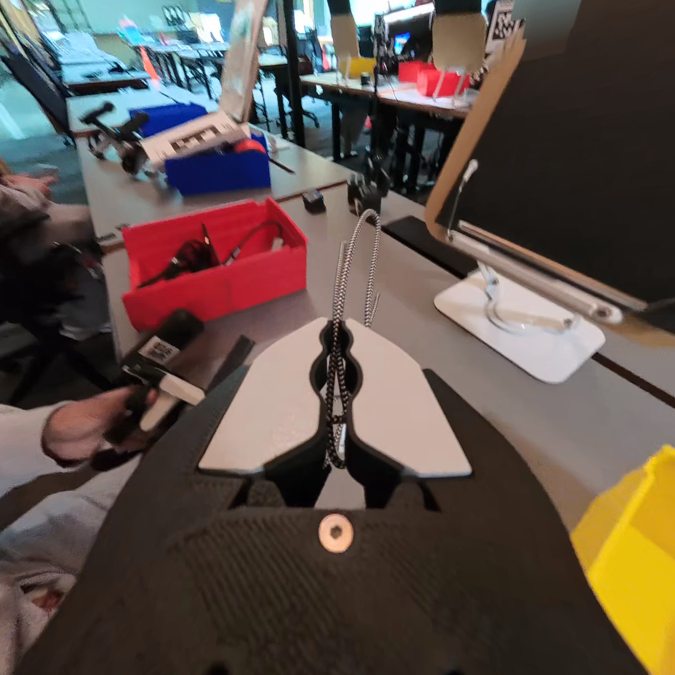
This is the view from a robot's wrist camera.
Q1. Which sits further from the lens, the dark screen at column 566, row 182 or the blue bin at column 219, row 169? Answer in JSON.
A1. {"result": "blue bin"}

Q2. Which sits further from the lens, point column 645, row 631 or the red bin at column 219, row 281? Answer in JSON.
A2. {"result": "red bin at column 219, row 281"}

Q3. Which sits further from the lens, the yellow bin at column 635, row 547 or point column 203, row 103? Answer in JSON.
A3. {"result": "point column 203, row 103"}

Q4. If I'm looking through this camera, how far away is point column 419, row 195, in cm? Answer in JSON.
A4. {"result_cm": 248.3}

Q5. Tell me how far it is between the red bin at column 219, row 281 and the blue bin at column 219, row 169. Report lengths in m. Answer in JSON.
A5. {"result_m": 0.557}

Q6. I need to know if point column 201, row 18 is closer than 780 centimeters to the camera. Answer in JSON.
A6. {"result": true}

